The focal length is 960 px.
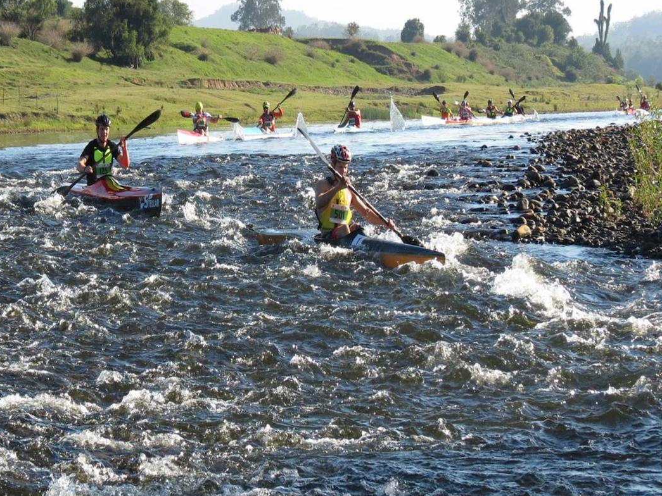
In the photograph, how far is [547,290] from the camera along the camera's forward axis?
15011 millimetres

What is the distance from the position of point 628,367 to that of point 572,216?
34.9 ft

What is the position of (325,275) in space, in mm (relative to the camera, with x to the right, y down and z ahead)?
(-100, 470, 16393)

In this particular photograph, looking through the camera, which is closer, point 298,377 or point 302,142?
point 298,377

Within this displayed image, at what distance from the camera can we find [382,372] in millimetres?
11522

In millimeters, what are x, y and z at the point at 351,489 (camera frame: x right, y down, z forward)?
(171, 2059, 8177)

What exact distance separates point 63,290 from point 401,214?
35.3 ft

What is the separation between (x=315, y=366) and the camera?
1172 centimetres

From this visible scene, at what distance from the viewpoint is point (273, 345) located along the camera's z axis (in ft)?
41.1

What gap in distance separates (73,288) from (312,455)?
7493 millimetres

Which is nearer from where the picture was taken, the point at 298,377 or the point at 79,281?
the point at 298,377

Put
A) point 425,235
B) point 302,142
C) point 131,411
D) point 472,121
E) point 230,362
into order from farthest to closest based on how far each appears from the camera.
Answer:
point 472,121 > point 302,142 > point 425,235 > point 230,362 > point 131,411

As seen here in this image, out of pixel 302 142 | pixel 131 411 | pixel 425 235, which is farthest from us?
pixel 302 142

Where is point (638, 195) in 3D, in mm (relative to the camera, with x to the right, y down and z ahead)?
(6936, -1181, 22162)

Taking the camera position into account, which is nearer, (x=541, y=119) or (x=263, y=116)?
(x=263, y=116)

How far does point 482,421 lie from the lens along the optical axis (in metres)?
9.93

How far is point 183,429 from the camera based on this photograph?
31.3 feet

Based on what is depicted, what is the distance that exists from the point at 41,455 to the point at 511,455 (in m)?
4.34

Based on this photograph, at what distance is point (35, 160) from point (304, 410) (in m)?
29.1

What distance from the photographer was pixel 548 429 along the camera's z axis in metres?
9.69

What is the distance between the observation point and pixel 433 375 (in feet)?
37.6

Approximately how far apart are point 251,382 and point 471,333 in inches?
136

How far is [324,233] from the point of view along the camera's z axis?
18.2 meters
